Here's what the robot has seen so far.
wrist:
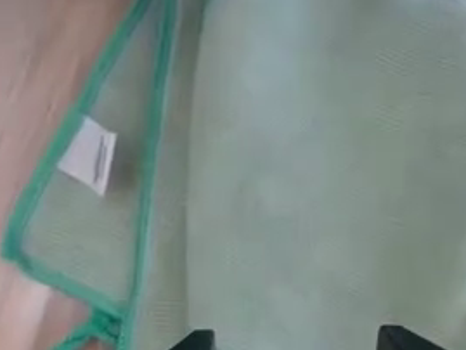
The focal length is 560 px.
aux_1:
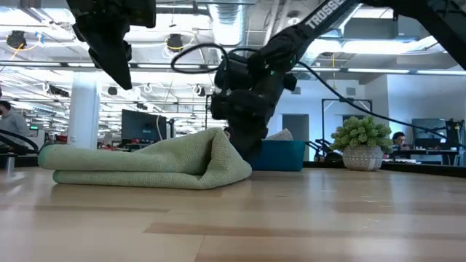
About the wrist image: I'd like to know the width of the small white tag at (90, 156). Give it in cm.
2 cm
